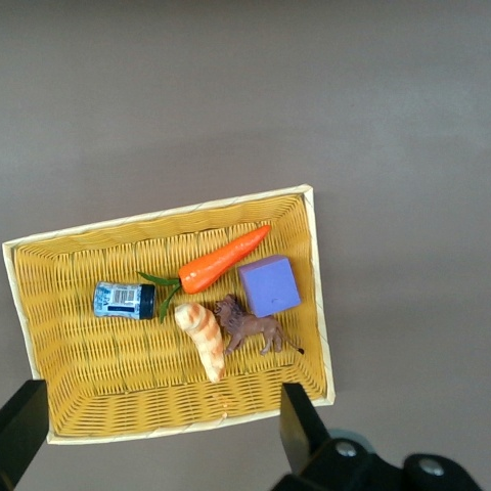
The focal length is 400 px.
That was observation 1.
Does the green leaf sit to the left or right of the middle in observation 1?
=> Left.
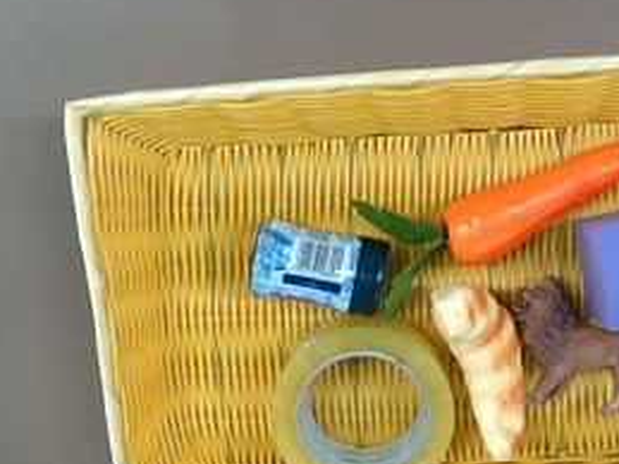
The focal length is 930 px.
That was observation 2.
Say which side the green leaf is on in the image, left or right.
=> Right.
